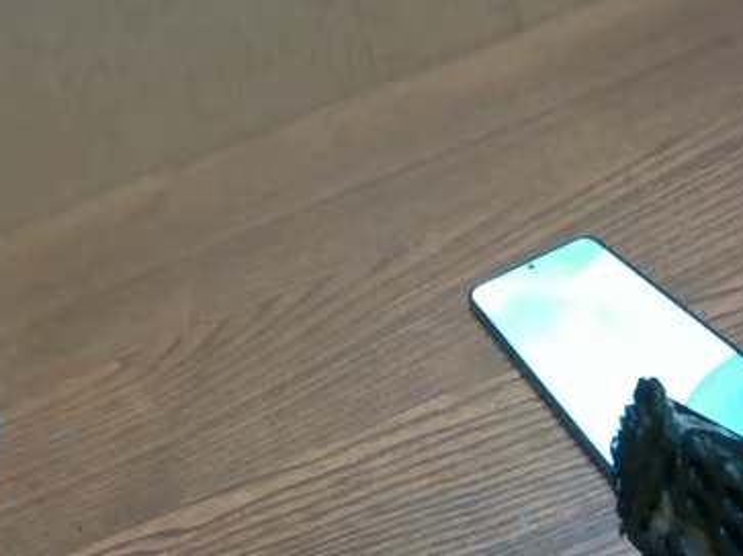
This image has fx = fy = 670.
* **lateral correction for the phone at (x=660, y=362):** right
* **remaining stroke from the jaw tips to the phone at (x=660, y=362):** 0.144 m
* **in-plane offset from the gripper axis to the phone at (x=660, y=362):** 0.144 m right, 0.113 m down
